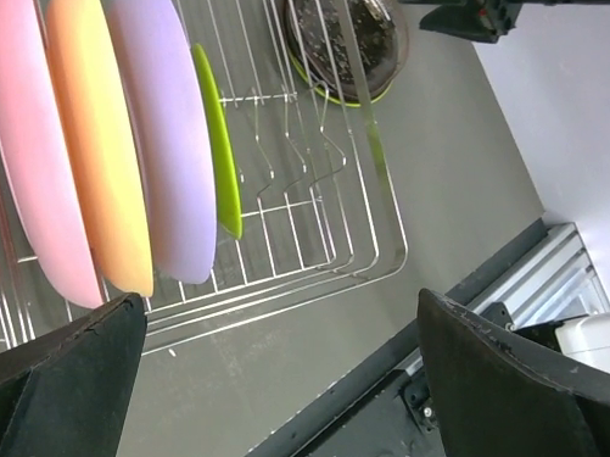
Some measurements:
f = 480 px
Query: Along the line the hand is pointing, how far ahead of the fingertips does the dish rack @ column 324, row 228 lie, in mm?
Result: 254mm
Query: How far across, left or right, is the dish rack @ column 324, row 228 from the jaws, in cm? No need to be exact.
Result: Right by 5cm
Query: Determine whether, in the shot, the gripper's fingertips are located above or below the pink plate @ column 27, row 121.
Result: Below
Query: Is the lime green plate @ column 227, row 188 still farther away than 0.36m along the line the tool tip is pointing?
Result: No
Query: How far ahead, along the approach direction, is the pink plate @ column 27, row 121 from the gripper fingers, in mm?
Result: 86mm
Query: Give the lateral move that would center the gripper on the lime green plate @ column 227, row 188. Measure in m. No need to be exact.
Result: Left by 0.03m
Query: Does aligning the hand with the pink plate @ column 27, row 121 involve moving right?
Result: No
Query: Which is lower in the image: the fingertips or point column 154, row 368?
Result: Point column 154, row 368
